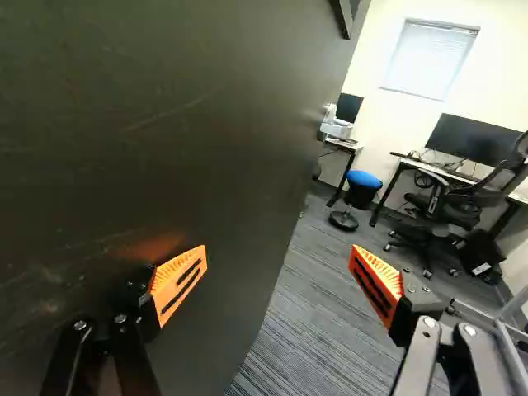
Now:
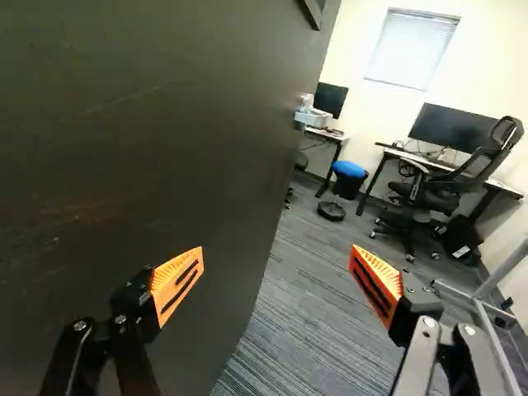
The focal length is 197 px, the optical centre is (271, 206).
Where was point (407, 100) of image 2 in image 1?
[424, 110]
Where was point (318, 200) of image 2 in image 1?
[329, 209]
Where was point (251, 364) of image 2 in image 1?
[259, 381]
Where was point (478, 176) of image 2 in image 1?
[501, 191]
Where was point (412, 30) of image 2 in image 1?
[430, 40]
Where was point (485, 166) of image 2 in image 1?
[508, 180]
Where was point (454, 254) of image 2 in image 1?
[473, 271]
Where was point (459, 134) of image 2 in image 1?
[478, 146]
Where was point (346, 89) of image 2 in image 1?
[361, 98]
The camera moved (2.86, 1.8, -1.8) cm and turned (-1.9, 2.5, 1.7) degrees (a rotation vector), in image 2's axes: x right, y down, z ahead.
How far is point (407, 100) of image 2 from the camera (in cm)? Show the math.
Same point in image 1: (424, 110)
Lens distortion: small
Corrected for the turn = (424, 110) rotated by (1.9, -2.5, -1.7) degrees = (410, 101)
Parallax in x = 410 − 407 = 3 px, too small to triangulate
Depth ≈ 223.4 cm
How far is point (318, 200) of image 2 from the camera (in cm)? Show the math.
Same point in image 1: (329, 209)
Lens distortion: small
Corrected for the turn = (329, 209) rotated by (1.9, -2.5, -1.7) degrees = (320, 201)
Parallax in x = 320 − 318 = 2 px, too small to triangulate
Depth ≈ 253.9 cm
